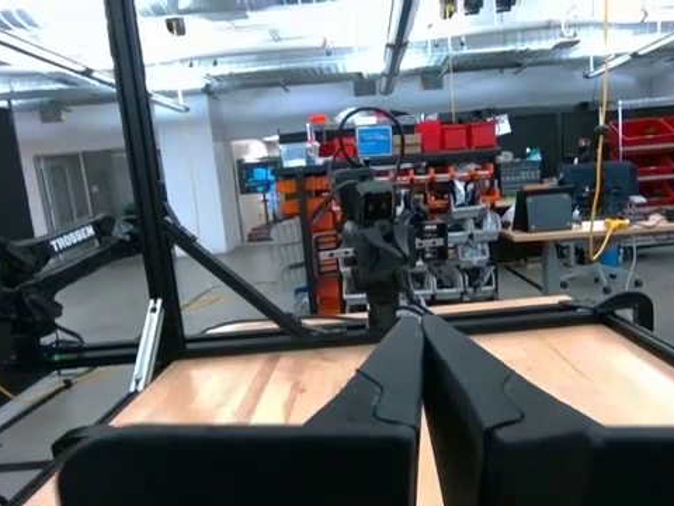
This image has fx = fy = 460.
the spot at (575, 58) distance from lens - 4.68 metres.
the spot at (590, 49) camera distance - 4.50 metres.
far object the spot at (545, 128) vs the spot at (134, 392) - The spot at (545, 128).
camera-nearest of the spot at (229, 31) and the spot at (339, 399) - The spot at (339, 399).
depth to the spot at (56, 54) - 4.52 metres.
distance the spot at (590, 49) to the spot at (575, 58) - 0.20 metres.
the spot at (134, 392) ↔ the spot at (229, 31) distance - 4.62 metres.
